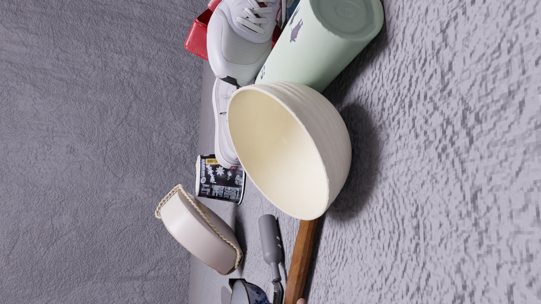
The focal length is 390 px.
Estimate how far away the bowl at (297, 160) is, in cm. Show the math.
Edges: (293, 83), (293, 218)
Physical size ≈ 14.2 cm
Size in the image = 218 − 83 = 135 px
Distance = focal length × physical size / size in the image = 390 × 14.2 / 135 = 41.0 cm
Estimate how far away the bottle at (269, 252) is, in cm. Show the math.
Edges: (267, 214), (277, 282)
Physical size ≈ 10.7 cm
Size in the image = √((277 − 267)² + (282 − 214)²) = 69 px
Distance = focal length × physical size / size in the image = 390 × 10.7 / 69 = 60.5 cm
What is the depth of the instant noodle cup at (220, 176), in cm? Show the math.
Edges: (195, 178), (245, 178)
Physical size ≈ 12.6 cm
Size in the image = 245 − 195 = 50 px
Distance = focal length × physical size / size in the image = 390 × 12.6 / 50 = 98.3 cm
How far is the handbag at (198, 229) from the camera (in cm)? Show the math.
Edges: (162, 198), (239, 265)
Physical size ≈ 24.1 cm
Size in the image = √((239 − 162)² + (265 − 198)²) = 102 px
Distance = focal length × physical size / size in the image = 390 × 24.1 / 102 = 92.1 cm
